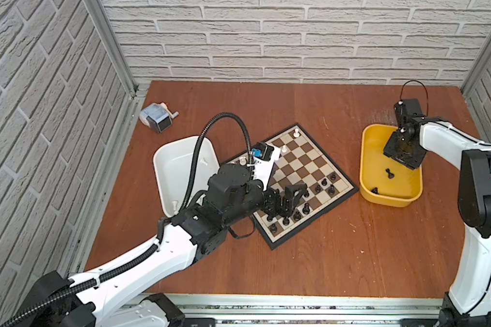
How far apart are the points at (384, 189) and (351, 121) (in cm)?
26.4
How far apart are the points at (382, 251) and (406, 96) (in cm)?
59.1
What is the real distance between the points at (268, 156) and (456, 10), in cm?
78.1
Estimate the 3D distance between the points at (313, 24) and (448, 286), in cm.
80.4
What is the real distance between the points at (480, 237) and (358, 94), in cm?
73.8
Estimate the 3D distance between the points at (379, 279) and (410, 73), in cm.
72.0
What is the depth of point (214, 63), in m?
1.207
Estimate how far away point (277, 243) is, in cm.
88.2
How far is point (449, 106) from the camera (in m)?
1.227
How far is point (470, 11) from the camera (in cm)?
106.5
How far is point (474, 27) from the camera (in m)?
1.107
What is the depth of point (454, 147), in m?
0.653
